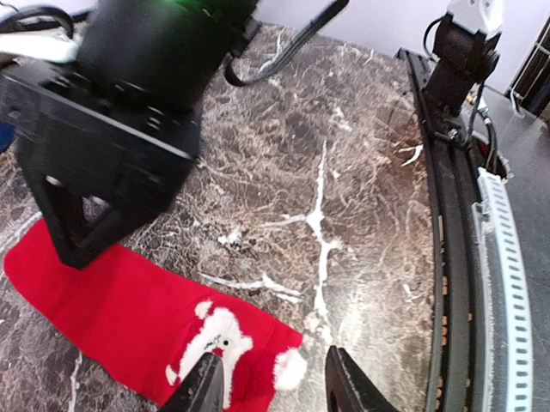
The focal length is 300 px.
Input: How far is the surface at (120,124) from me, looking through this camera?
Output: It's 61 mm away.
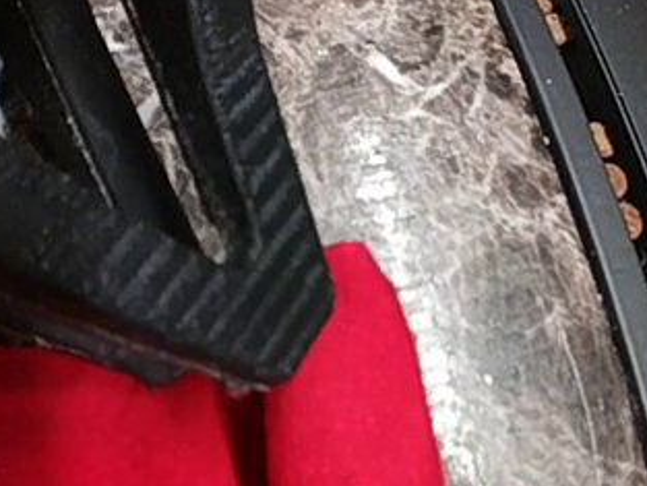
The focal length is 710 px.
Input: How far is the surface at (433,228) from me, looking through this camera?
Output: It's 119 mm away.
